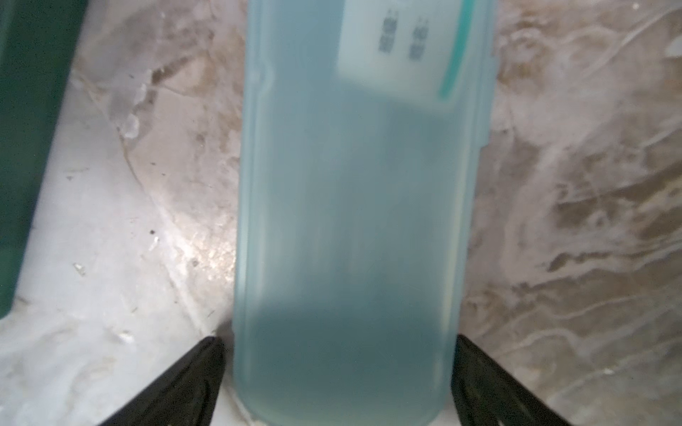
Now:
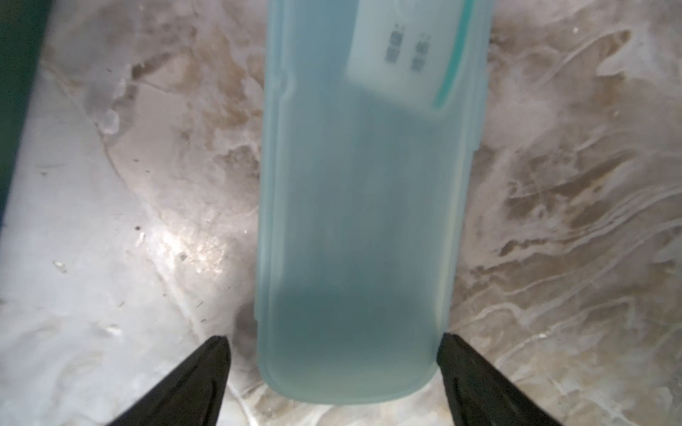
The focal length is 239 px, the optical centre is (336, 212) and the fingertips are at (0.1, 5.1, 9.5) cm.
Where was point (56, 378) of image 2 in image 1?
[70, 383]
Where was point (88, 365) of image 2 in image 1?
[100, 372]
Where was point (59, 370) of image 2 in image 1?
[74, 374]
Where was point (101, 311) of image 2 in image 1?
[115, 316]
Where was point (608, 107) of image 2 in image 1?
[680, 94]
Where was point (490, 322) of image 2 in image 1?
[538, 351]
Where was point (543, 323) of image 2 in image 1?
[609, 356]
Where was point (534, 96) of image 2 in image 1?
[586, 84]
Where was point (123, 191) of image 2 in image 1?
[140, 194]
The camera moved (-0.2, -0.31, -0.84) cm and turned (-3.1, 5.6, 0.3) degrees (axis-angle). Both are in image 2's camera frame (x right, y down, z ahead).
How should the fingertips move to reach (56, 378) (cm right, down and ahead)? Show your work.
In image 1: (70, 383)
Lens distortion: small
Without the rotation = (70, 383) rotated by (3.1, -5.6, -0.3) degrees = (25, 385)
Shift in x = 25 - 56 = -31 px
Pixels from centre = 25 - 336 = -311 px
Depth = (focal length * move right - pixels from centre * move ahead) / shift = (239 * (-0.2) - (-311) * (-0.84)) / (-31) = (-47.8 - 261.24) / (-31) = -309.04 / (-31) = 10.0 cm
Right of the camera: about -11.7 cm
Down from the camera: about 6.5 cm
From the fingertips = (right, down, depth) - fingertips = (-11.7, 6.5, 10.0) - (0.1, 5.1, 9.5) = (-11.8, 1.4, 0.5) cm
Between the fingers? no
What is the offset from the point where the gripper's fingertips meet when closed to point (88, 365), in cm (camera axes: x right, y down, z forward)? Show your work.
In image 1: (100, 372)
Lens distortion: small
Without the rotation = (100, 372) rotated by (3.1, -5.6, -0.3) degrees = (60, 371)
Shift in x = 60 - 88 = -28 px
Pixels from centre = 60 - 336 = -276 px
Depth = (focal length * move right - pixels from centre * move ahead) / shift = (239 * (-0.2) - (-276) * (-0.84)) / (-28) = (-47.8 - 231.84) / (-28) = -279.64 / (-28) = 10.0 cm
Right of the camera: about -10.4 cm
Down from the camera: about 6.0 cm
From the fingertips = (right, down, depth) - fingertips = (-10.4, 6.0, 10.0) - (0.1, 5.1, 9.5) = (-10.5, 0.9, 0.5) cm
Between the fingers? no
